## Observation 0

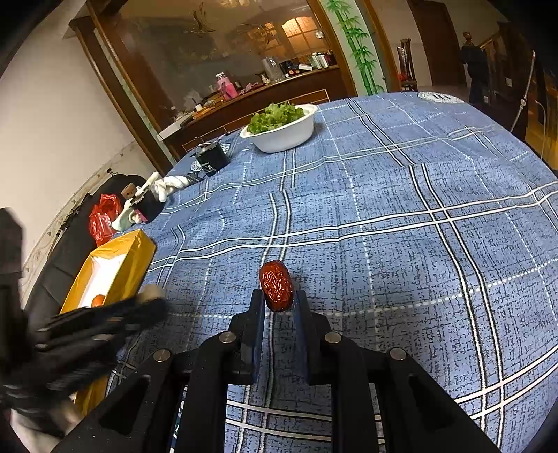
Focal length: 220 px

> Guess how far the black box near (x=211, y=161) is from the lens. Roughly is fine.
16 inches
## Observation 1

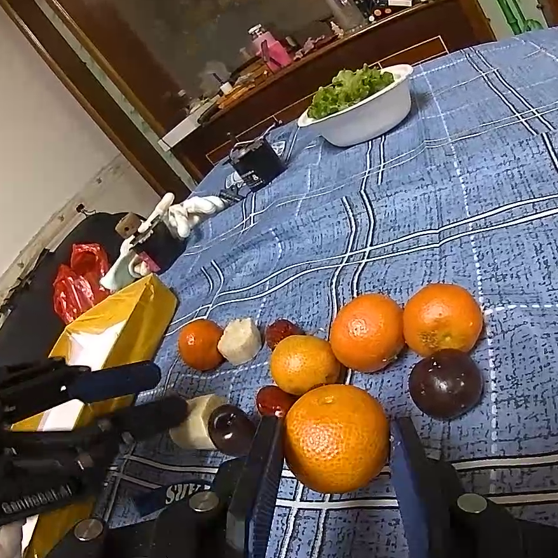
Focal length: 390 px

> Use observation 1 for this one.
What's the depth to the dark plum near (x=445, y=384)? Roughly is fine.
5 inches
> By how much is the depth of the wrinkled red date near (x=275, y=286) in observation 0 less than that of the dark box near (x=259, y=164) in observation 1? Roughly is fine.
14 inches
